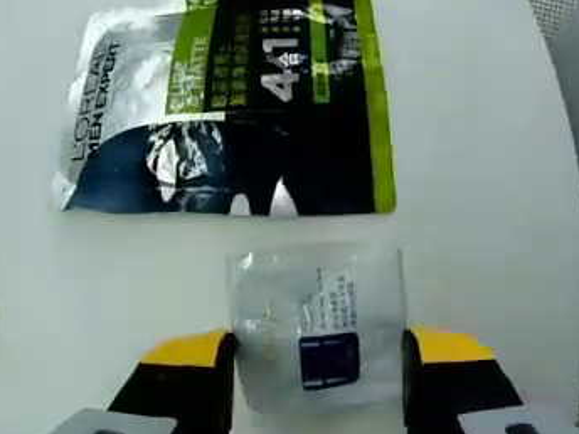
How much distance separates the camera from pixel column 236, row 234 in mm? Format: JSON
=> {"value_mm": 141}
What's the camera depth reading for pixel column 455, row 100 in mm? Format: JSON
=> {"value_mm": 141}
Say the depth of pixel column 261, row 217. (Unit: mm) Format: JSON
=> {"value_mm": 141}
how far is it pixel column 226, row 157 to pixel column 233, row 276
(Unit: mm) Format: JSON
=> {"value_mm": 48}
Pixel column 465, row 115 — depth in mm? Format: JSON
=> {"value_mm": 140}
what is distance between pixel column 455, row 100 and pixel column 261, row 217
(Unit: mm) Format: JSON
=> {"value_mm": 100}
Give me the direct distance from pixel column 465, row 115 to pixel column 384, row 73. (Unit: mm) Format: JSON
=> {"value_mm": 41}
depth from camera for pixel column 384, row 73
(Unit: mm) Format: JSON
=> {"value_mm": 145}
